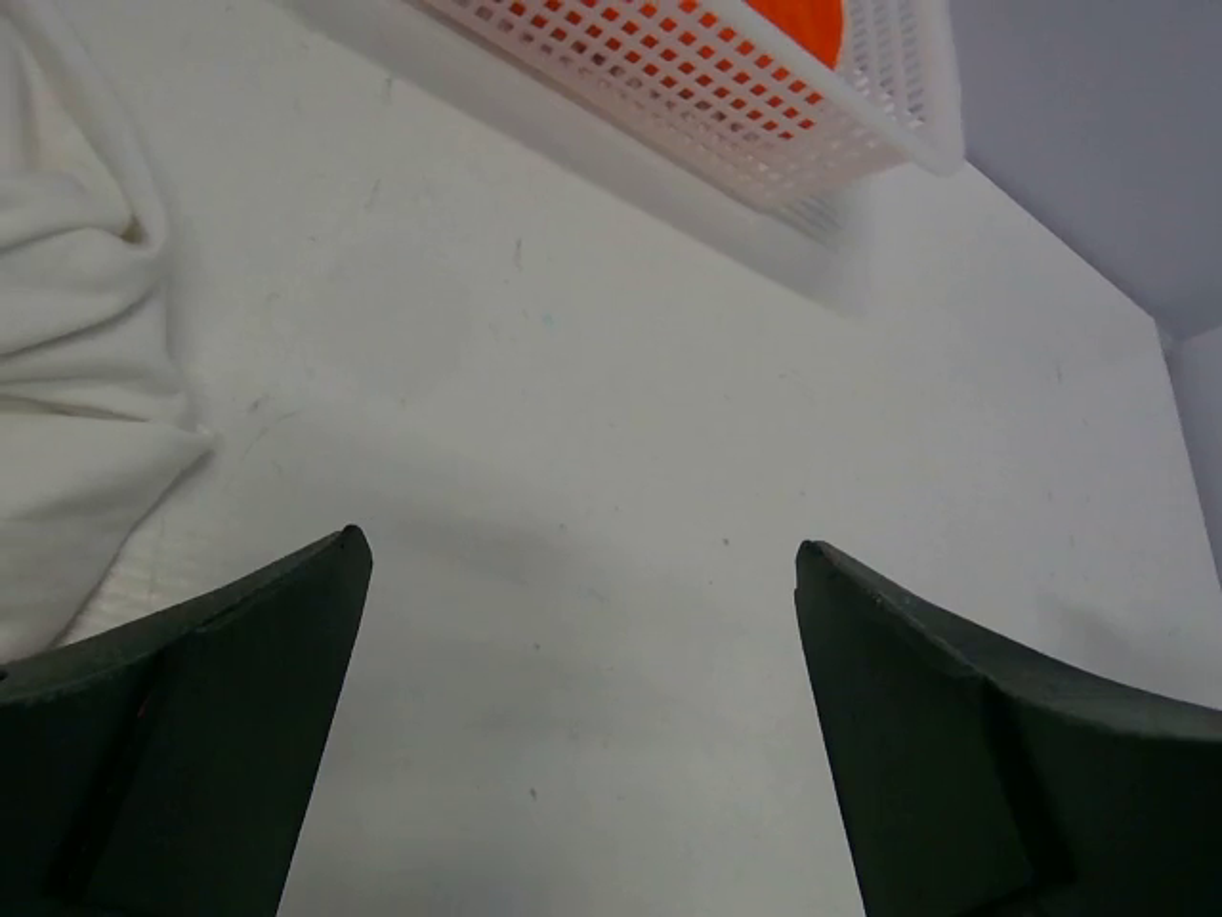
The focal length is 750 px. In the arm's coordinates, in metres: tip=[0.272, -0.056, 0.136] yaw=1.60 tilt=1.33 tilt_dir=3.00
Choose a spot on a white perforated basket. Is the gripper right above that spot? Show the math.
White perforated basket: pixel (701, 77)
Where the gripper would land: (375, 637)
Gap right in the picture ≈ 0.101 m
Gap up in the picture ≈ 0.262 m
Picture right, in the arm's axes = (cos(yaw), sin(yaw)) = (cos(1.60), sin(1.60)) = (-0.029, 1.000)
Picture up, in the arm's axes = (-sin(yaw), cos(yaw)) = (-1.000, -0.029)
Move = gap right × picture right + gap up × picture up = 0.101 × (-0.029, 1.000) + 0.262 × (-1.000, -0.029) = (-0.265, 0.093) m
Goal = tip + move = (0.272, -0.056) + (-0.265, 0.093) = (0.007, 0.037) m
Length of the move = √((-0.265)² + 0.093²) = 0.281 m
Lined up (within 0.02 m)? 0.281 ≥ 0.02, so no
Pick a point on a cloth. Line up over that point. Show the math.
Cloth: pixel (100, 434)
Where the gripper would land: (375, 637)
Gap right in the picture ≈ -0.089 m
Gap up in the picture ≈ 0.049 m
Picture right, in the arm's axes = (cos(yaw), sin(yaw)) = (cos(1.60), sin(1.60)) = (-0.029, 1.000)
Picture up, in the arm's axes = (-sin(yaw), cos(yaw)) = (-1.000, -0.029)
Move = gap right × picture right + gap up × picture up = -0.089 × (-0.029, 1.000) + 0.049 × (-1.000, -0.029) = (-0.046, -0.090) m
Goal = tip + move = (0.272, -0.056) + (-0.046, -0.090) = (0.226, -0.146) m
Length of the move = √((-0.046)² + (-0.090)²) = 0.101 m
Lined up to begin with (within 0.02 m)? 0.101 ≥ 0.02, so no
